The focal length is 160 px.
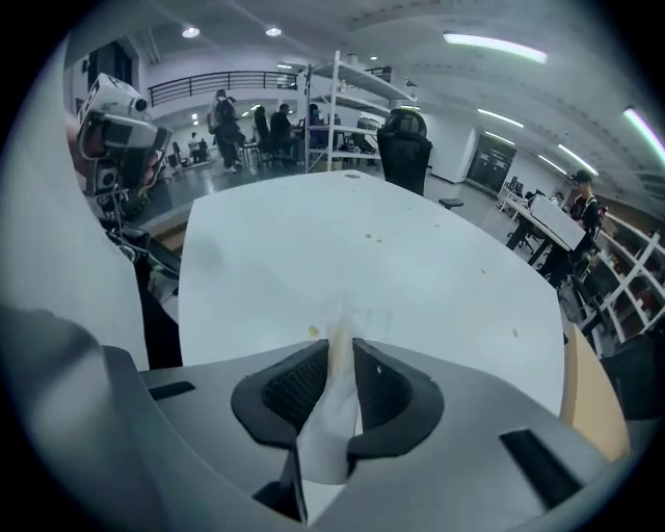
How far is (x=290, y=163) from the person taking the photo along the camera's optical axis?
2985 mm

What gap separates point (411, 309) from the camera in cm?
15.6

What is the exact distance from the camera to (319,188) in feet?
1.31

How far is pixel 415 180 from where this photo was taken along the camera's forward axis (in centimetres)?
82.2

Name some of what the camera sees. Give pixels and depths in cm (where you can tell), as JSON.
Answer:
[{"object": "office chair", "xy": [405, 147], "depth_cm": 72.7}, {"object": "crumb", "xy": [313, 331], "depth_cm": 13.2}, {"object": "tissue", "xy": [330, 417]}]

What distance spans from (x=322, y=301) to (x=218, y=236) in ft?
0.70

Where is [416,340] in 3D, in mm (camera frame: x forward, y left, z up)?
(131, -72, -71)

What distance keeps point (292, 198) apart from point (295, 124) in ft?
11.46

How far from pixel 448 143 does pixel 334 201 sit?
6708 millimetres

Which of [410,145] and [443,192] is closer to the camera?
[410,145]

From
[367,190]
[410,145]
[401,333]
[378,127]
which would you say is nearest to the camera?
[401,333]

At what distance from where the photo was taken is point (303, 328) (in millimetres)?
133

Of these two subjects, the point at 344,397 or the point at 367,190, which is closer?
the point at 344,397

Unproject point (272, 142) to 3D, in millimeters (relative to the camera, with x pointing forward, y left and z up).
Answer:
(2488, 1319, 2400)

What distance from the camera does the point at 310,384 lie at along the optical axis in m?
0.08

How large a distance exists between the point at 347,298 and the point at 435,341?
0.325 feet

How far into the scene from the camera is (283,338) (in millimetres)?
125

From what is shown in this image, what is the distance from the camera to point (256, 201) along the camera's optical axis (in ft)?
1.07
